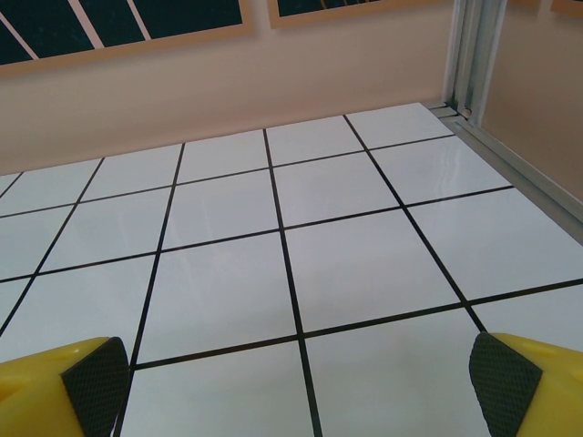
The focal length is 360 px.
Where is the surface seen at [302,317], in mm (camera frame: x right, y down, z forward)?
(7, 59, 222)

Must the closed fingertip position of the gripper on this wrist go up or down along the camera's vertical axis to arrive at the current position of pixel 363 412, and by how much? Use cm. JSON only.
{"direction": "down", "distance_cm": 5.8}

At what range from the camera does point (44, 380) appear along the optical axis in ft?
0.224

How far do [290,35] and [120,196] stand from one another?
26.4cm

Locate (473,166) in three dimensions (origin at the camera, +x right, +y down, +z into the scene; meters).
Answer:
(0.166, -0.051, 0.326)

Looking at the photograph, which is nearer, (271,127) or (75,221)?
(75,221)

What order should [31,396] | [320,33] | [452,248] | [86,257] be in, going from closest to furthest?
[31,396]
[452,248]
[86,257]
[320,33]

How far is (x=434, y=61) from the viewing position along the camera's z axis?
0.456 metres

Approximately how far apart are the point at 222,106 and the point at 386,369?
14.68 inches

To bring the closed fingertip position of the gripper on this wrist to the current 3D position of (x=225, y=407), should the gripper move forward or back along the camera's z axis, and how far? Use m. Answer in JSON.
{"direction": "forward", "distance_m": 0.091}

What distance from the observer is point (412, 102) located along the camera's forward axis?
0.480 m

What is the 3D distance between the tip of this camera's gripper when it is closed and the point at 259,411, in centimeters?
10.8

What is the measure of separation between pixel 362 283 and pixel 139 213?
8.53 inches

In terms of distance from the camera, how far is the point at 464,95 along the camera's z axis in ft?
1.516

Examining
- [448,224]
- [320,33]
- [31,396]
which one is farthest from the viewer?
[320,33]

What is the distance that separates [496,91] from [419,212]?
0.251 metres

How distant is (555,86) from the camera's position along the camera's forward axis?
1.119 ft

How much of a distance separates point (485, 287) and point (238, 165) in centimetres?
25.9

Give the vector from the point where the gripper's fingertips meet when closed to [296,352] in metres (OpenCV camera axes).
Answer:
(0.001, 0.040, 0.111)

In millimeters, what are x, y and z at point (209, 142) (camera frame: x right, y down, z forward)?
(-100, -97, 436)

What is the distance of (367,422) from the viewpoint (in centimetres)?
17.0

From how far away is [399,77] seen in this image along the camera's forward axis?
462 mm

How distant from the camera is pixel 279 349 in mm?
207

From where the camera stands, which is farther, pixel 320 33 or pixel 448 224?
pixel 320 33

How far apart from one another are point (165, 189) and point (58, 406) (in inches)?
12.31

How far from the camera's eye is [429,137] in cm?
37.6

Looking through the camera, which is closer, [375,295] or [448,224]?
[375,295]
